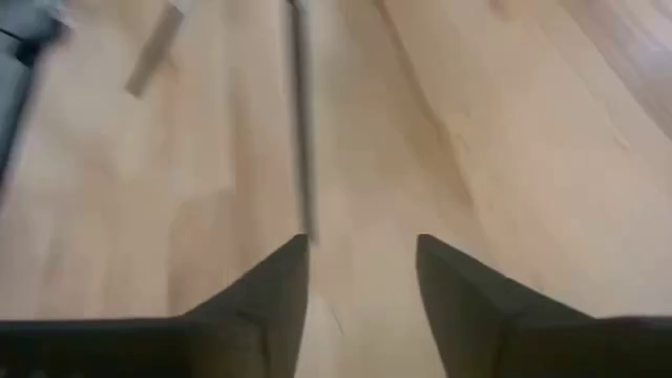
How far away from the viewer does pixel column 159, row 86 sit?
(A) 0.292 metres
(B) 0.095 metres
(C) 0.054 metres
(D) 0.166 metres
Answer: A
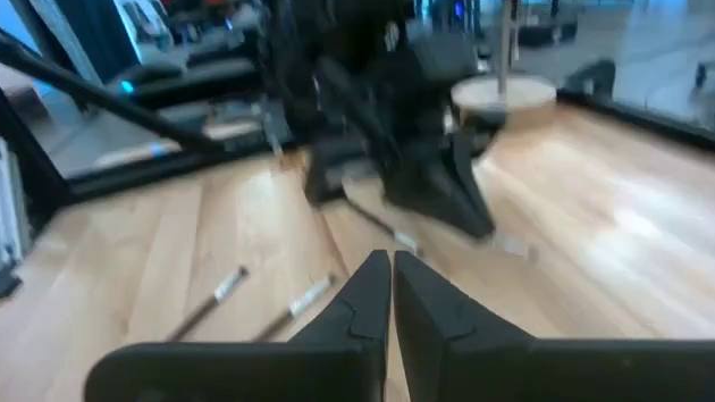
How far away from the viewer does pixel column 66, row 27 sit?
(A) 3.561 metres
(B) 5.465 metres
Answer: A
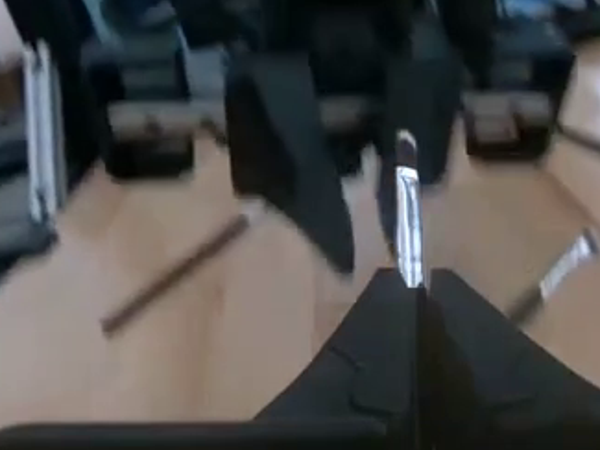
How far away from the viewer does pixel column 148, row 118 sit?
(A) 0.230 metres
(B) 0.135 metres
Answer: A
